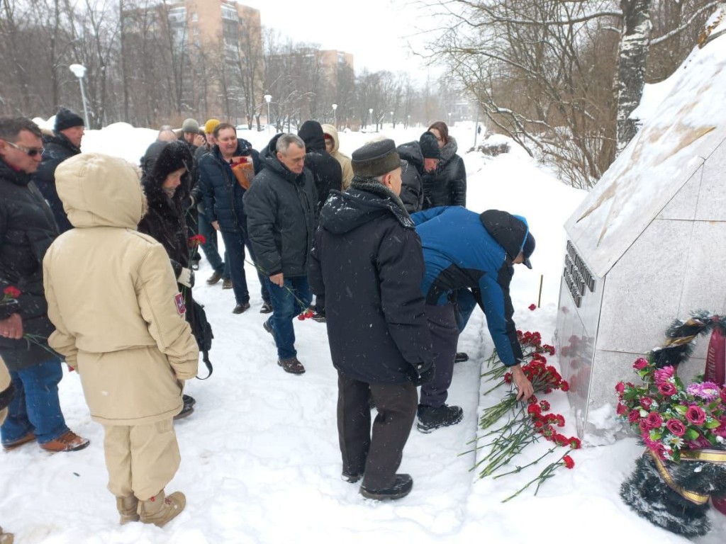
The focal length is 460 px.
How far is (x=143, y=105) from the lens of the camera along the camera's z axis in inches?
1362

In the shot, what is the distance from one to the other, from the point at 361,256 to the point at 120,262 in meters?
1.02

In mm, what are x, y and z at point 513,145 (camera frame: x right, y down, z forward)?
(7102, -5966, 21828)

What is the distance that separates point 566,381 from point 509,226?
1137mm

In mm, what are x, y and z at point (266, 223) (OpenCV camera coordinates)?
(-755, -382, 3639)

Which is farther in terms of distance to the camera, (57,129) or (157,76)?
(157,76)

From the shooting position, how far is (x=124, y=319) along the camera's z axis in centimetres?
199

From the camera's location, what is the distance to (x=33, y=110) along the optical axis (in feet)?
90.4

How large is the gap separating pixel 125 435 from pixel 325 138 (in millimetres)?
3599

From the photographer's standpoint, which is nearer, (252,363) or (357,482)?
(357,482)

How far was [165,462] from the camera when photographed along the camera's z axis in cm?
220

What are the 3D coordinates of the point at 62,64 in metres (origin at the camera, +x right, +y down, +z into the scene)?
(-18.86, -13.04, 29.02)

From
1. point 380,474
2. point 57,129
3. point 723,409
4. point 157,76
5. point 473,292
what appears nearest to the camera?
point 723,409

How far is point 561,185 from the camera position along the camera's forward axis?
28.2ft

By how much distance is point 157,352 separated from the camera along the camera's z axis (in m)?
2.13

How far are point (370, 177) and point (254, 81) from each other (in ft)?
158

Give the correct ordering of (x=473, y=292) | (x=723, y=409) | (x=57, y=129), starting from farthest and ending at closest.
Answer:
(x=57, y=129) → (x=473, y=292) → (x=723, y=409)

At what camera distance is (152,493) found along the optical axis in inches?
84.7

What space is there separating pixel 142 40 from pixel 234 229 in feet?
116

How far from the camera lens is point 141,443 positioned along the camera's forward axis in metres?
2.13

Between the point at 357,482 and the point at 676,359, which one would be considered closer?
the point at 676,359

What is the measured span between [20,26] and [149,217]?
3321cm

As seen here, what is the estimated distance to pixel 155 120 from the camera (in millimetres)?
35125
